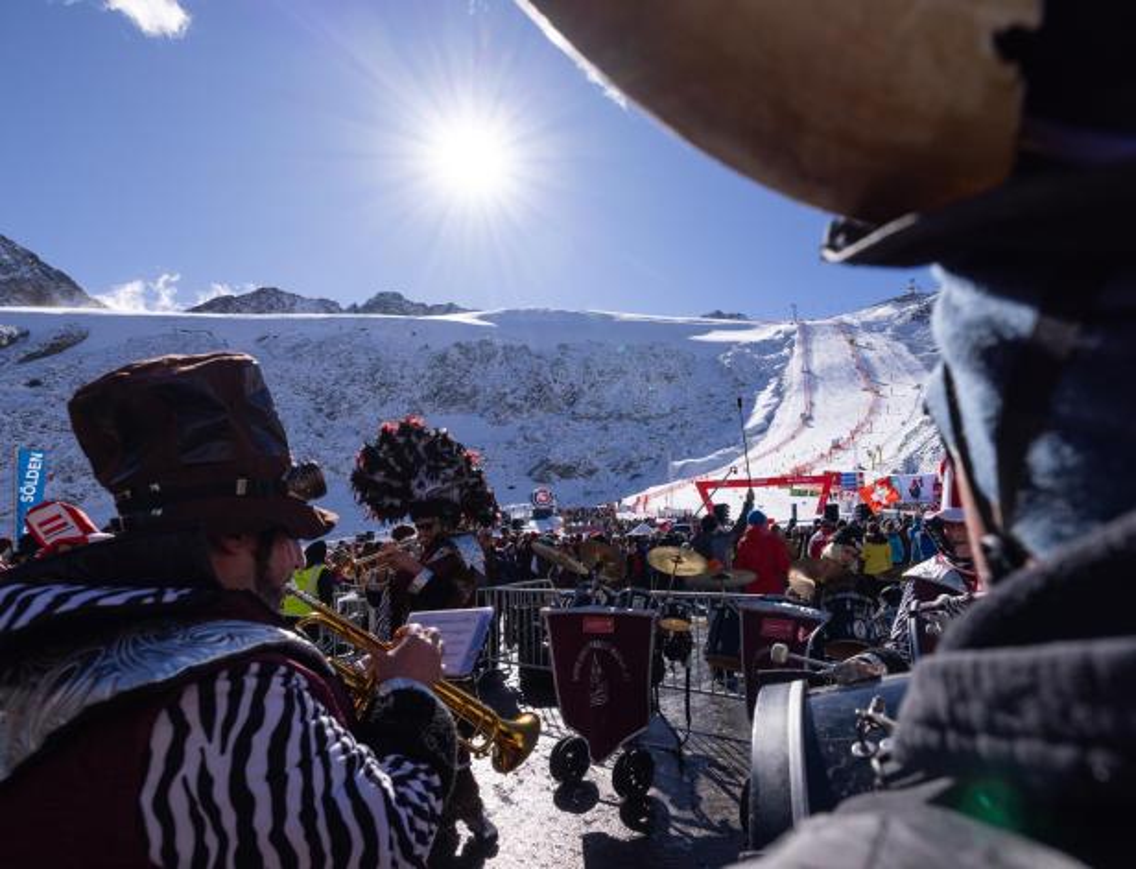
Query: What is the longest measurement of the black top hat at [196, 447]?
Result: A ruler laid along the black top hat at [196, 447] would read about 0.305 meters.
